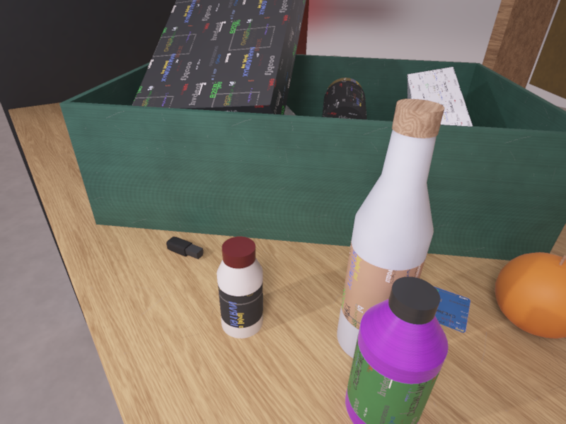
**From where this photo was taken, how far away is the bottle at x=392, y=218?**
Maybe 261 millimetres.

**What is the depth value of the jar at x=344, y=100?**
Roughly 605 millimetres from the viewpoint.

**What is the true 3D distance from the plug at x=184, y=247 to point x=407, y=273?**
Around 277 millimetres, point to point.

